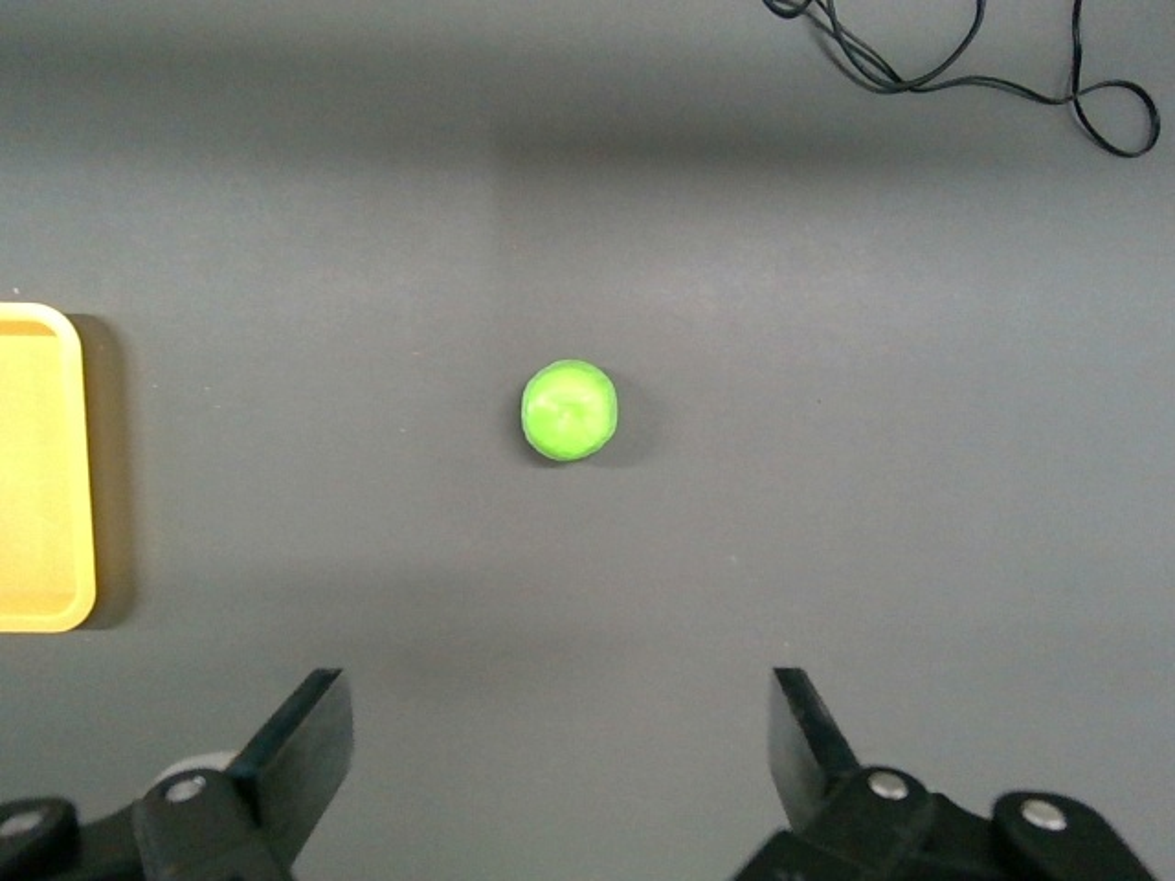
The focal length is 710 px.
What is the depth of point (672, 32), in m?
0.549
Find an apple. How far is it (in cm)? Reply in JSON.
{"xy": [571, 410], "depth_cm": 49.1}
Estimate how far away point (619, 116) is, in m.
0.555
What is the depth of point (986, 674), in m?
0.589
